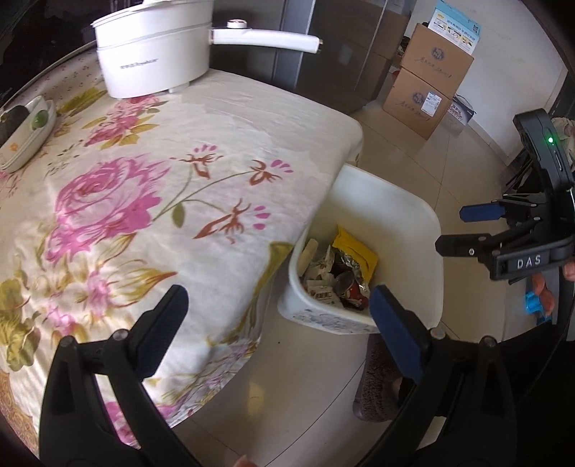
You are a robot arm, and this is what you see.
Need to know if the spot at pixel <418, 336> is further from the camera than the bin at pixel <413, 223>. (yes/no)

no

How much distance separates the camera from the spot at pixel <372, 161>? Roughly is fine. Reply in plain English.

Roughly 752 millimeters from the viewpoint.

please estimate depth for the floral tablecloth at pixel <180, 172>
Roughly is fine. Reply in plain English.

It's roughly 208 millimeters from the lens.

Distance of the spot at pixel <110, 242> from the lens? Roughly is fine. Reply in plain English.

157 millimeters.

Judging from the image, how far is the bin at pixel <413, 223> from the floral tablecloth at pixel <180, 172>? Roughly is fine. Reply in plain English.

About 371 millimeters, straight-line.

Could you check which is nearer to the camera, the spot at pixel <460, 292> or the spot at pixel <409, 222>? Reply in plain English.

The spot at pixel <409, 222> is in front.

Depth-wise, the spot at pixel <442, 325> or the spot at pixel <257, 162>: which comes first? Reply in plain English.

It's the spot at pixel <257, 162>.

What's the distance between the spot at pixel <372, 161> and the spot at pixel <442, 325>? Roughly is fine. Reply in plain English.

Estimated: 624 millimeters.

